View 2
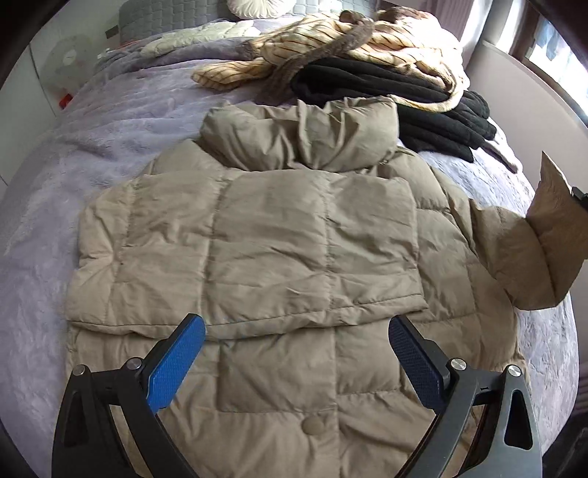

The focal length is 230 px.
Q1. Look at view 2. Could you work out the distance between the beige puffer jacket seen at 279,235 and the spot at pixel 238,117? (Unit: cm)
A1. Close to 15.1 centimeters.

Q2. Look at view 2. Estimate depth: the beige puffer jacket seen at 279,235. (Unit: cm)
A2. I'd say 18.6 centimeters.

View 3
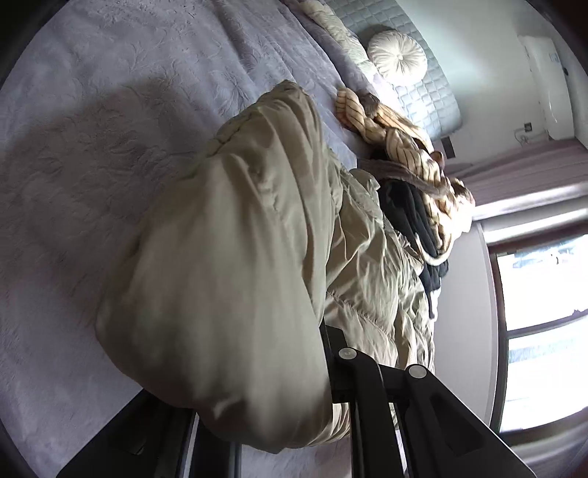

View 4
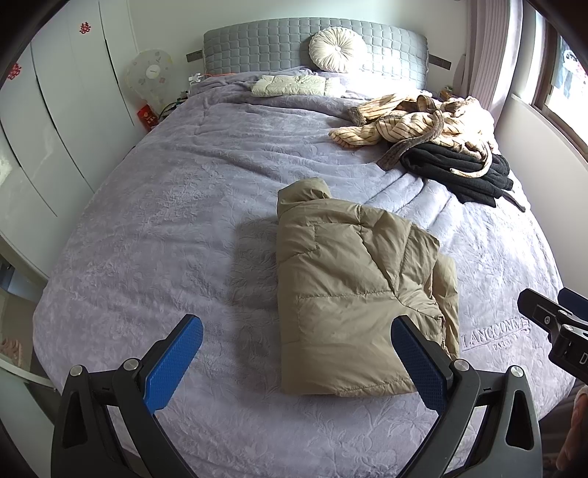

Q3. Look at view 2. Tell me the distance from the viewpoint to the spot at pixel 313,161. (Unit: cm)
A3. The depth is 22.8 centimeters.

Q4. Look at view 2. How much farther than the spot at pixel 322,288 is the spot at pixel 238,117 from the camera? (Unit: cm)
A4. Roughly 4.4 centimeters.

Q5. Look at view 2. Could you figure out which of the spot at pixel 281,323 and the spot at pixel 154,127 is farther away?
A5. The spot at pixel 154,127 is the more distant one.

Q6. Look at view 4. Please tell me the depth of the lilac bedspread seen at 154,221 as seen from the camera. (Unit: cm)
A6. Depth: 55.1 centimeters.

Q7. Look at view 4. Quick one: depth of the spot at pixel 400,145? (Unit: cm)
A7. The spot at pixel 400,145 sits about 56.9 centimeters away.

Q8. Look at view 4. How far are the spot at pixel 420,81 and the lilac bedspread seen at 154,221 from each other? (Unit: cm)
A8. It comes to 190.9 centimeters.

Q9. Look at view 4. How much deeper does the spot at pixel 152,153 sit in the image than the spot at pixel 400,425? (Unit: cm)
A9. 54.5 centimeters farther.

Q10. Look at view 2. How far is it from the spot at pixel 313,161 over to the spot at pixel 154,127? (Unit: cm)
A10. Straight line: 33.5 centimeters.

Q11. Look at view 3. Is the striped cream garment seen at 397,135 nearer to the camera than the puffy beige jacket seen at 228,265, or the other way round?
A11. The puffy beige jacket is closest.

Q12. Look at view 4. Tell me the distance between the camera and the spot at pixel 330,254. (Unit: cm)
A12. It's roughly 32.5 centimeters from the lens.

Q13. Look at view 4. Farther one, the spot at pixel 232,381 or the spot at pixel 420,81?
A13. The spot at pixel 420,81 sits farther back.

